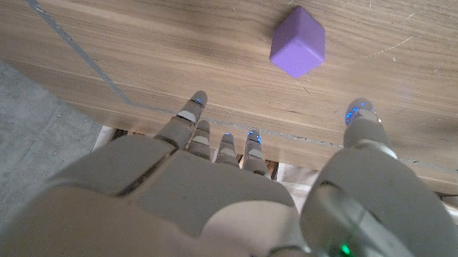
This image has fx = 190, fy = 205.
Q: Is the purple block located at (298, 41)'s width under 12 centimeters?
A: yes
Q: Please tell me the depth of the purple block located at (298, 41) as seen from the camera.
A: roughly 17.3 centimeters
